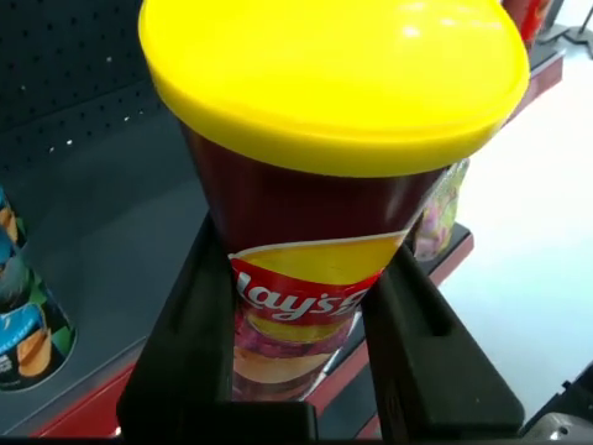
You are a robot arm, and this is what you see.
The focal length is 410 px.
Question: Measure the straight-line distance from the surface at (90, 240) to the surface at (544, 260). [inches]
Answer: approximately 63.7 inches

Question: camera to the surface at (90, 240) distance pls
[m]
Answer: approximately 0.369 meters

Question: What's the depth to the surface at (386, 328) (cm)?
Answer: approximately 8.6 centimeters

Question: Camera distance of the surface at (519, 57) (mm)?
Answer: approximately 65 millimeters

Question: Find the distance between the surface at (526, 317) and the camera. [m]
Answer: approximately 1.378 meters

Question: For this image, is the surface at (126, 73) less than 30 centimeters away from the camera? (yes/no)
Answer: no

